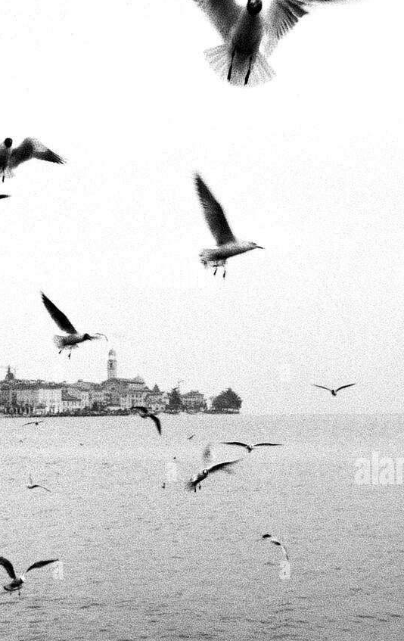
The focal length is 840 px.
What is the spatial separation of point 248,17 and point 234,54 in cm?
21

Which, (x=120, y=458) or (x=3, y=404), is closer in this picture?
(x=3, y=404)

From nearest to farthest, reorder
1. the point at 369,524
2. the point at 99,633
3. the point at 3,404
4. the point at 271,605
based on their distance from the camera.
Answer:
the point at 99,633, the point at 271,605, the point at 369,524, the point at 3,404

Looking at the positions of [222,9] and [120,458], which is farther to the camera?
[120,458]

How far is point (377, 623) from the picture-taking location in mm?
13895

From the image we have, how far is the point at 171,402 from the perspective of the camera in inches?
948

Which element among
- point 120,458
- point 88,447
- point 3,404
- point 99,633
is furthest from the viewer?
point 88,447

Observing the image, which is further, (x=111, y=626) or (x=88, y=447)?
(x=88, y=447)

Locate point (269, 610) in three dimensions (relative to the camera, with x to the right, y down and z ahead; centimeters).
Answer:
(115, 493, 1431)

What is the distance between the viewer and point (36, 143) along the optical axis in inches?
214

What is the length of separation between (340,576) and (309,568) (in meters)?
0.75

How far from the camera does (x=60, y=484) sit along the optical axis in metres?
35.3

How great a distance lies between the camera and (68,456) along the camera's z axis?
52.7 metres

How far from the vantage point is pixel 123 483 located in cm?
3627

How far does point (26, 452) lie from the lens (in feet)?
184

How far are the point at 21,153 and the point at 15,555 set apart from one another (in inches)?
633

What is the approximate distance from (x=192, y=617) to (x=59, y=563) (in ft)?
17.8

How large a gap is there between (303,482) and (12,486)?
1339cm

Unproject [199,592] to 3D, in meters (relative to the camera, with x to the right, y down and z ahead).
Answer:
(-0.05, 4.98, 15.39)

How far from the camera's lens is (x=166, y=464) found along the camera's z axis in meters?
46.1

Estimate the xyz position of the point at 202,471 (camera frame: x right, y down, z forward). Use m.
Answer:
(0.00, 1.29, 7.14)

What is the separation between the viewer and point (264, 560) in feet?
61.4

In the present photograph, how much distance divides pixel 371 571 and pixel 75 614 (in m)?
7.53
